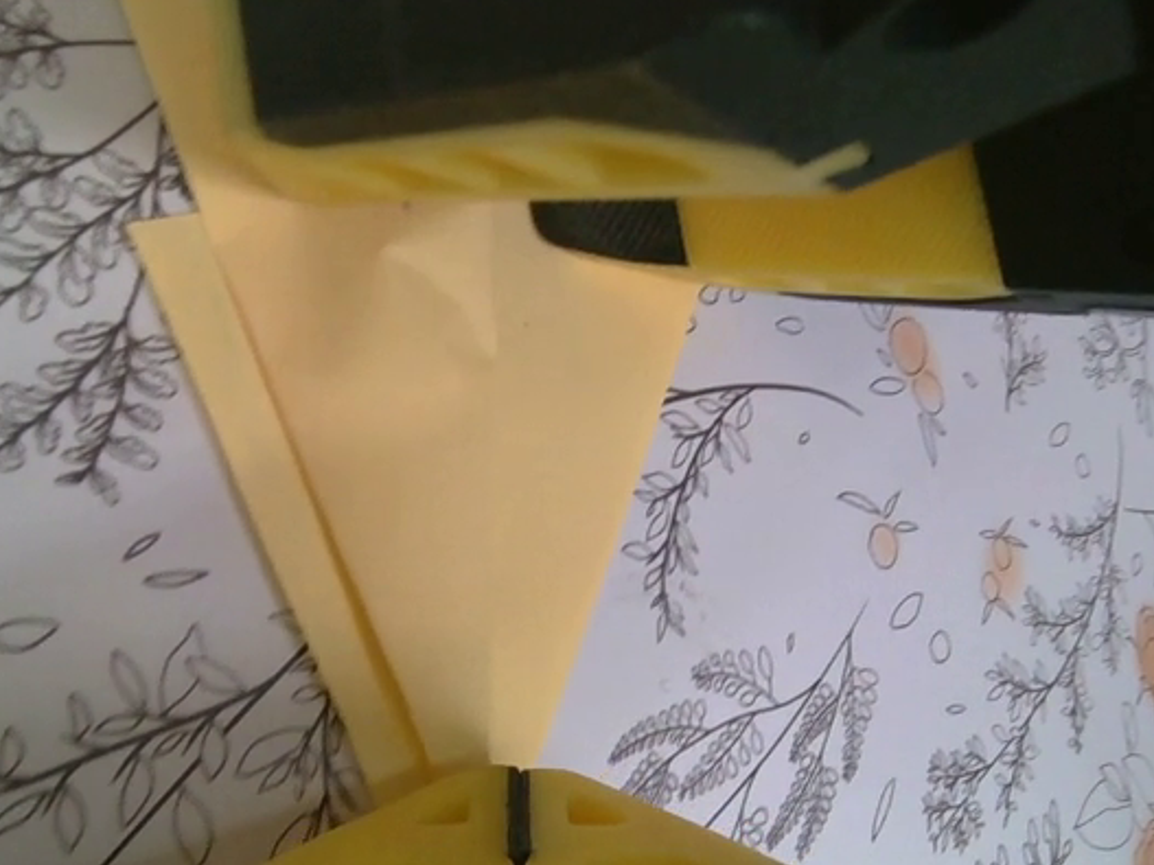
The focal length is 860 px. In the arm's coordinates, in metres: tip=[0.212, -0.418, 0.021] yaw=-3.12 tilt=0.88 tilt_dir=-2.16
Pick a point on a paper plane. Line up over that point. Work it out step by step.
Paper plane: pixel (452, 498)
Going straight down, the gripper lands at: (490, 805)
Error right in the image: about -0.005 m
Error up in the image: about 0.036 m
Image right, in the arm's axes = (cos(yaw), sin(yaw)) = (cos(-3.12), sin(-3.12)) = (-1.000, -0.022)
Image up, in the arm's axes = (-sin(yaw), cos(yaw)) = (0.022, -1.000)
Move = error right * image right + error up * image up = -0.005 * (-1.000, -0.022) + 0.036 * (0.022, -1.000) = (0.006, -0.036) m
New position = tip + move = (0.212, -0.418) + (0.006, -0.036) = (0.218, -0.454) m
Distance to move = sqrt(0.006^2 + (-0.036)^2) = 0.036 m
Lined up before moving (within 0.02 m)? 0.036 >= 0.02, so no
